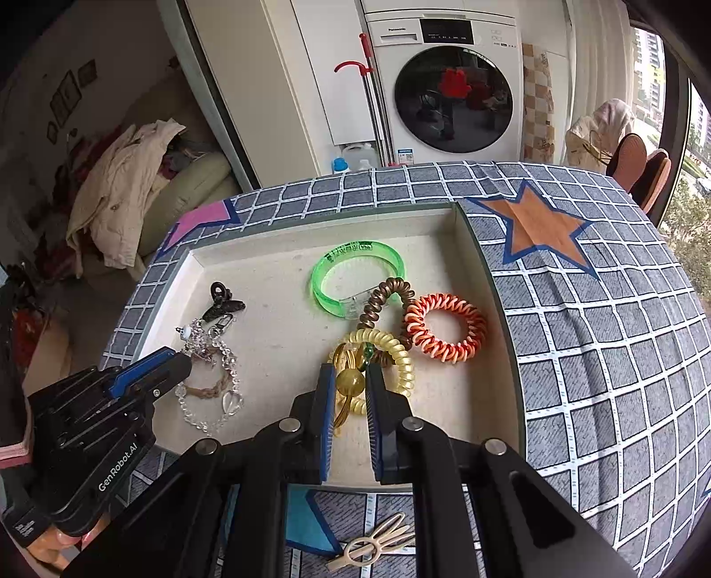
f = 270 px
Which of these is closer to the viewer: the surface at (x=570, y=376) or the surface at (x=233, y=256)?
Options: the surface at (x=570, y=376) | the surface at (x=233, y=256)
the surface at (x=570, y=376)
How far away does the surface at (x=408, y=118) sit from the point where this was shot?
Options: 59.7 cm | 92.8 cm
92.8 cm
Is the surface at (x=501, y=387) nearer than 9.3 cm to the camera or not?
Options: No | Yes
No
